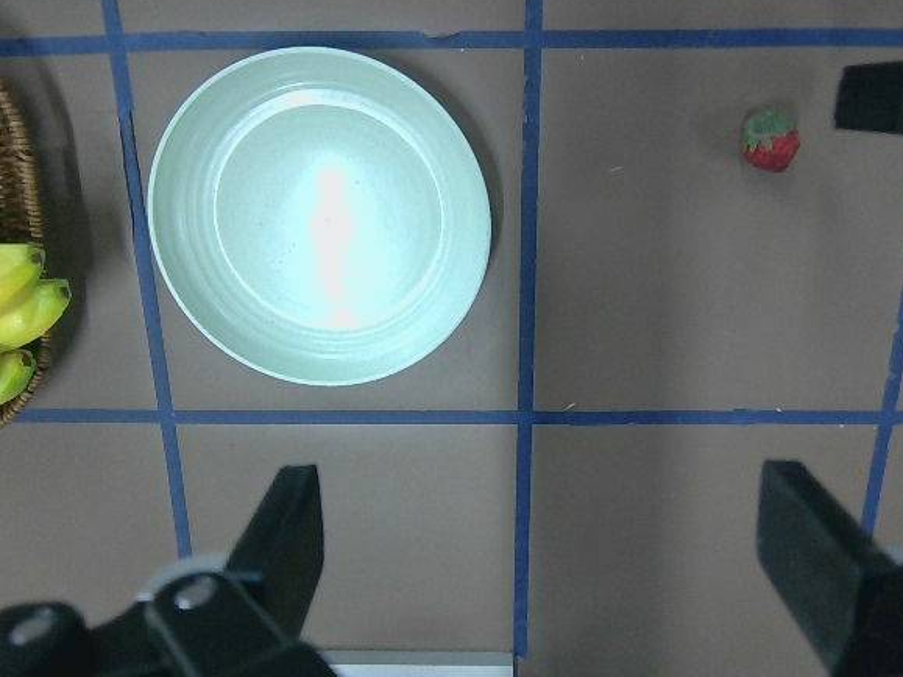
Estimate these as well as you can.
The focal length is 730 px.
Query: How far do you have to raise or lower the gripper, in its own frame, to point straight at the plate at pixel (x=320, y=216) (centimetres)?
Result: Move the gripper 3.0 cm up.
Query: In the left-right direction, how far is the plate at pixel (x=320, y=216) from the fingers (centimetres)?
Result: Something like 11.8 cm left.
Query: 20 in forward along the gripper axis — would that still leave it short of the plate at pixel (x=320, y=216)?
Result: Nope.
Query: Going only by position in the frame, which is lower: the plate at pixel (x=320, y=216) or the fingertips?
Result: The fingertips are lower in the frame.
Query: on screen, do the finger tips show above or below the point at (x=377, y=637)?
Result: In the picture, the finger tips are above the point at (x=377, y=637).
